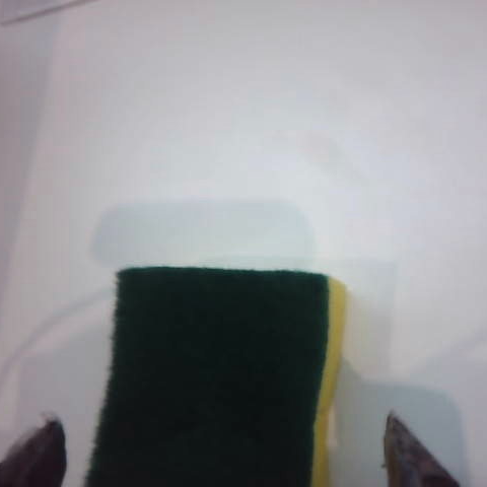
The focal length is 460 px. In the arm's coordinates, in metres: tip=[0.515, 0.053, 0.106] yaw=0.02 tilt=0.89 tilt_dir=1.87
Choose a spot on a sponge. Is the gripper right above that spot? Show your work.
Sponge: at (221, 380)
Spot straight below the gripper: (277, 412)
Gap right in the picture ≈ -0.017 m
Gap up in the picture ≈ 0.007 m
Picture right, in the arm's axes = (cos(yaw), sin(yaw)) = (cos(0.02), sin(0.02)) = (1.000, 0.020)
Picture up, in the arm's axes = (-sin(yaw), cos(yaw)) = (-0.020, 1.000)
Move = gap right × picture right + gap up × picture up = -0.017 × (1.000, 0.020) + 0.007 × (-0.020, 1.000) = (-0.017, 0.007) m
Goal = tip + move = (0.515, 0.053) + (-0.017, 0.007) = (0.498, 0.060) m
Length of the move = √((-0.017)² + 0.007²) = 0.018 m
Lined up (within 0.02 m)? 0.018 < 0.02, so yes
